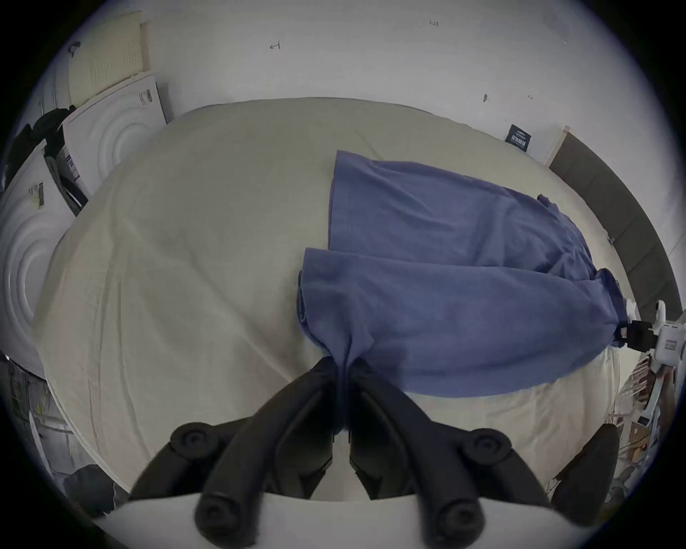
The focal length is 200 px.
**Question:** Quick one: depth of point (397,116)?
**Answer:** Point (397,116) sits about 0.486 meters away.

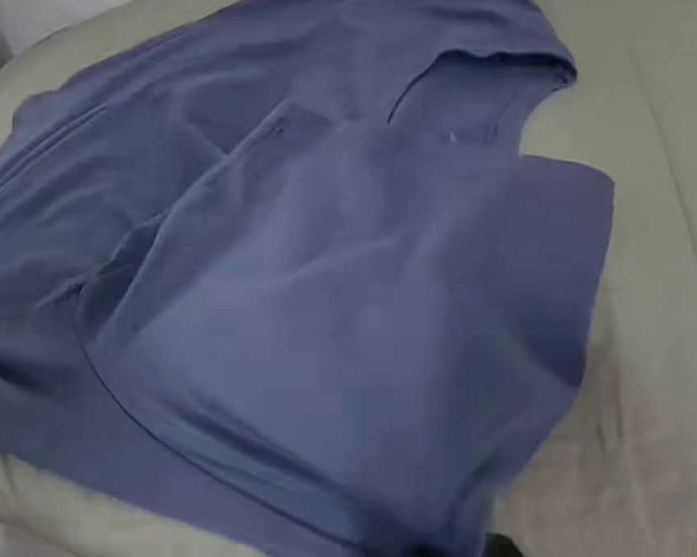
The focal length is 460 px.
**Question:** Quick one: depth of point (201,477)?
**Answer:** Point (201,477) sits about 0.159 meters away.

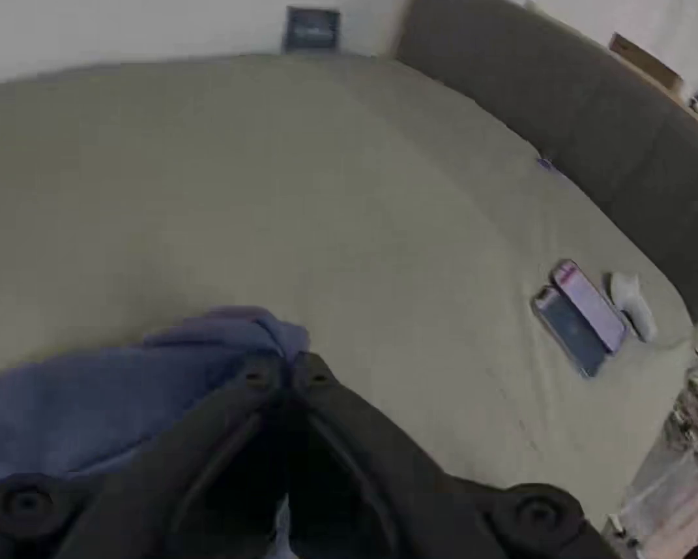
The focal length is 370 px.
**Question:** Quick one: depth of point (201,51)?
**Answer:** Point (201,51) sits about 0.761 meters away.

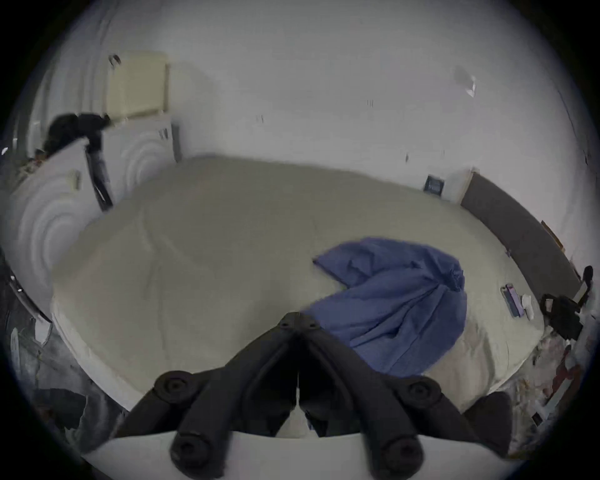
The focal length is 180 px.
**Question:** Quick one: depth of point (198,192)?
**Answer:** Point (198,192) sits about 0.561 meters away.

